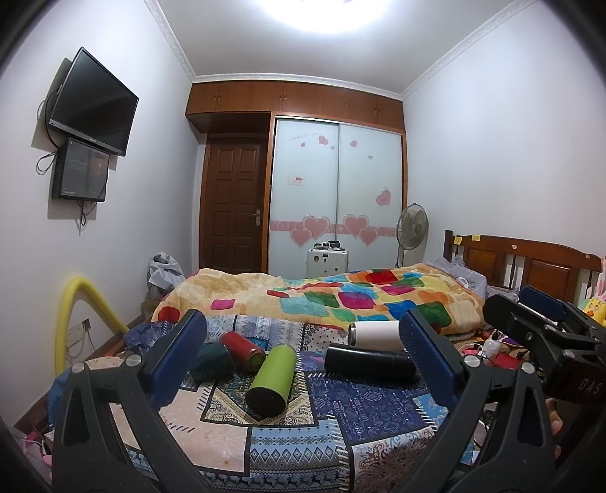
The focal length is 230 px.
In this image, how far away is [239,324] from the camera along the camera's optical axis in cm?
69.3

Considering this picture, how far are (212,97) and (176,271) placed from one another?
192.2 cm

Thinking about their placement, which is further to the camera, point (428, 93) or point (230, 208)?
point (230, 208)

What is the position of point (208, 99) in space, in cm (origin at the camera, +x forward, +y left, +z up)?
(209.9, 107.5, 163.3)

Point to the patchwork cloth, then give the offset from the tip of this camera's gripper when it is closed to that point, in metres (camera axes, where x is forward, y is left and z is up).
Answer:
(341, 425), offset (0.145, -0.058, -0.244)

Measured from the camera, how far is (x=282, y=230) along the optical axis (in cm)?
236.8

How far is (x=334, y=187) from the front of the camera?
237.3cm

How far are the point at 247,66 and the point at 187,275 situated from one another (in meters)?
2.57

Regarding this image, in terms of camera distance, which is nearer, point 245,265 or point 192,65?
point 192,65

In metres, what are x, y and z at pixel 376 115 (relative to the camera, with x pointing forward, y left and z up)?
(2.323, -0.849, 1.501)

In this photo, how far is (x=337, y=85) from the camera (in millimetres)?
2222

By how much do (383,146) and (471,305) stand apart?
6.656 feet

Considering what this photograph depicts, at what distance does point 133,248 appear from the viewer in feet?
4.68

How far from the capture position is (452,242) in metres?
1.62

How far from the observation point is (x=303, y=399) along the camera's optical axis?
0.35 metres

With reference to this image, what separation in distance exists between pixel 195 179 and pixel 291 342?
9.037 ft

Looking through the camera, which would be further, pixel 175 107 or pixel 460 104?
pixel 175 107

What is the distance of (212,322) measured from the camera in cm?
70.2
